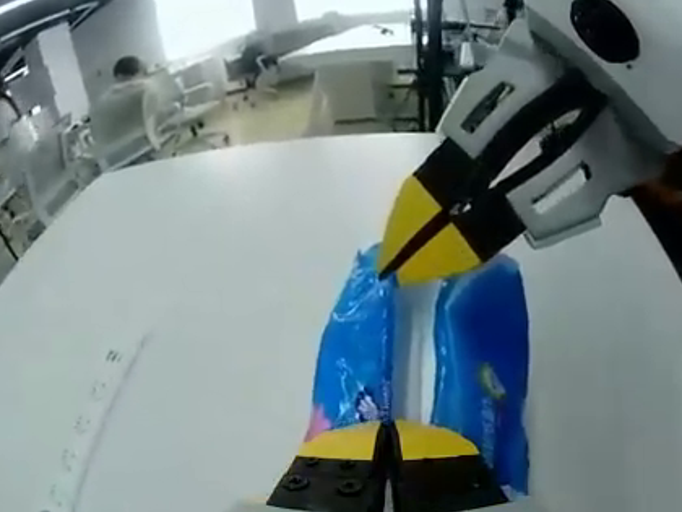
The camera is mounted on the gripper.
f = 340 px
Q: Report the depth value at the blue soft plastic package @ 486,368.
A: 13.1 centimeters
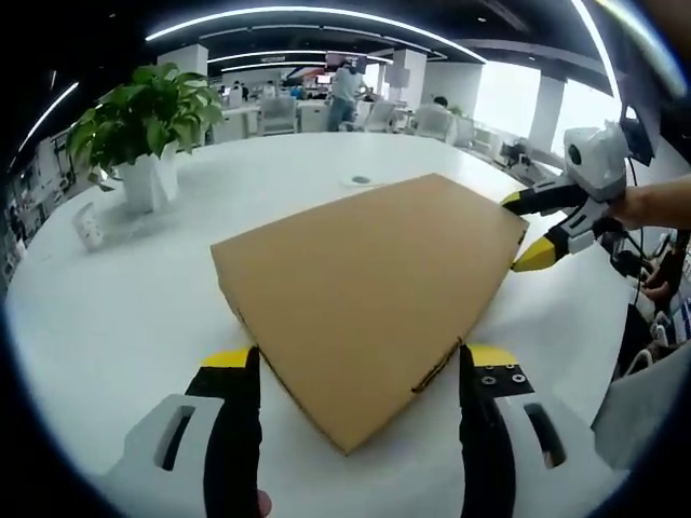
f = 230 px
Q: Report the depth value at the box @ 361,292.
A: 12.7 centimeters
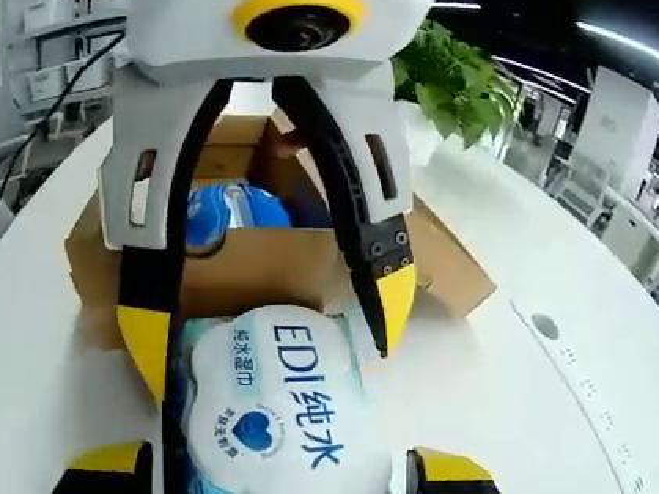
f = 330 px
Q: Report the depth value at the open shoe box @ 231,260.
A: 17.2 centimeters
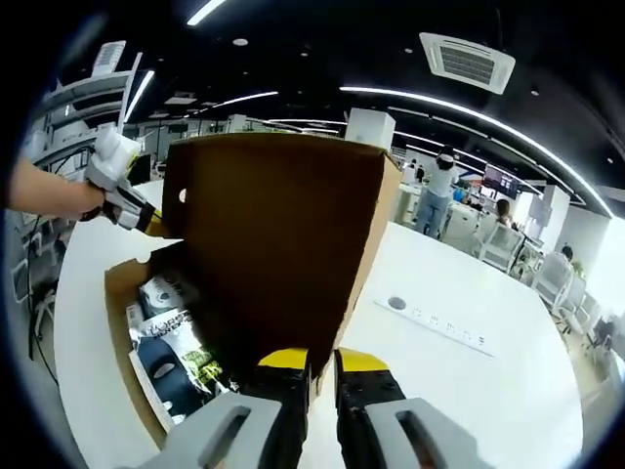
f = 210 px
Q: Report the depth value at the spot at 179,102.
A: 354.4 centimeters
